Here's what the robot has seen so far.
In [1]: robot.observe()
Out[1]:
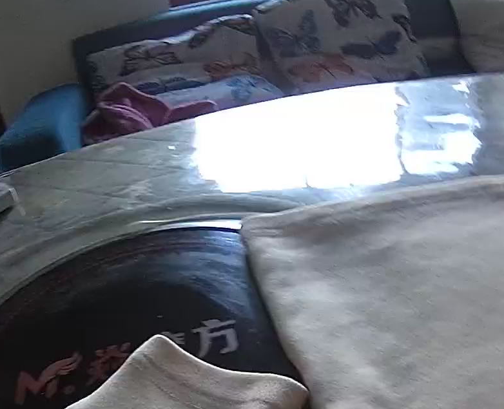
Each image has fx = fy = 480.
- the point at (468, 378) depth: 16.3cm
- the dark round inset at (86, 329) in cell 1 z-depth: 23.5cm
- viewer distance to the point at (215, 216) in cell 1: 31.4cm
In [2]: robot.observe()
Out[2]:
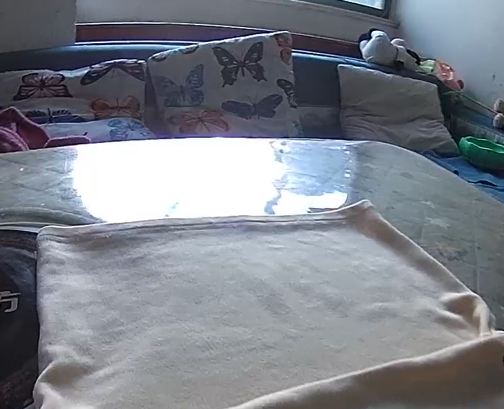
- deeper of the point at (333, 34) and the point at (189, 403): the point at (333, 34)
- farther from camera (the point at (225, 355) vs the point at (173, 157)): the point at (173, 157)
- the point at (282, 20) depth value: 279.4cm
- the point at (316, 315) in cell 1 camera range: 20.8cm
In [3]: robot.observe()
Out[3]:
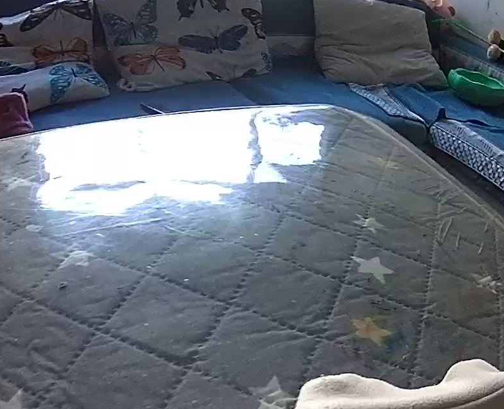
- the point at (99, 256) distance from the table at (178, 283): 5.7cm
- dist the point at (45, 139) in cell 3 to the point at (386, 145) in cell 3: 34.4cm
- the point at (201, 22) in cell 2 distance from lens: 261.2cm
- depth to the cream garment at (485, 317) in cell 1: 19.0cm
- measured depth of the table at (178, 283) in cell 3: 27.8cm
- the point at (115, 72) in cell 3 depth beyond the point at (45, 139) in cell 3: 116.5cm
